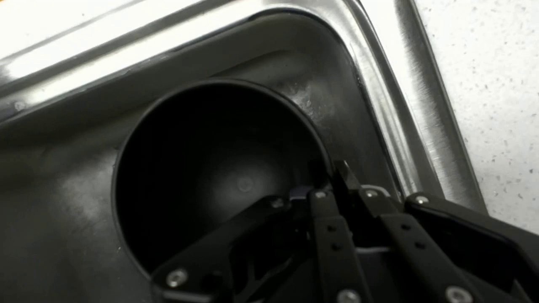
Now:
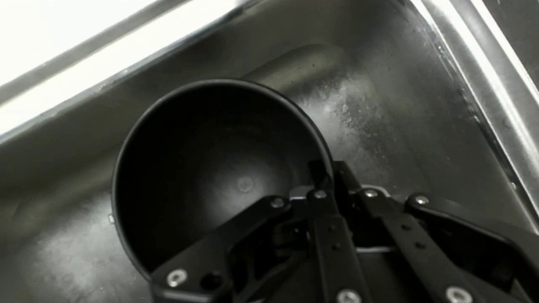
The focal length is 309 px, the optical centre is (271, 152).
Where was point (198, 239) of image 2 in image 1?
moved
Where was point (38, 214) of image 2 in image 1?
[58, 158]
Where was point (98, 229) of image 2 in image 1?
[104, 176]
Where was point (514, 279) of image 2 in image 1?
on the gripper
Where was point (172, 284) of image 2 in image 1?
on the gripper
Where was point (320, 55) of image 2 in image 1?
[291, 59]
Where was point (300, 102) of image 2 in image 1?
hidden
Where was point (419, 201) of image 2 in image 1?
on the gripper
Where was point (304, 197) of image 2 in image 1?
on the gripper
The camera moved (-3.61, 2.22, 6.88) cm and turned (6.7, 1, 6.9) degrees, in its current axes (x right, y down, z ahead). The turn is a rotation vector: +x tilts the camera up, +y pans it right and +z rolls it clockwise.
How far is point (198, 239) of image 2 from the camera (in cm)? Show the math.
Same point in image 1: it moved, so can't triangulate
Depth by eye ≈ 19.4 cm
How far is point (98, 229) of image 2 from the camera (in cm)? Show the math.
Same point in image 1: (104, 176)
Lens distortion: small
Without the rotation = (104, 176) rotated by (-6.7, -1, -6.9) degrees = (100, 234)
Shift in y = 234 - 229 = 5 px, too small to triangulate
Depth by eye ≈ 29.3 cm
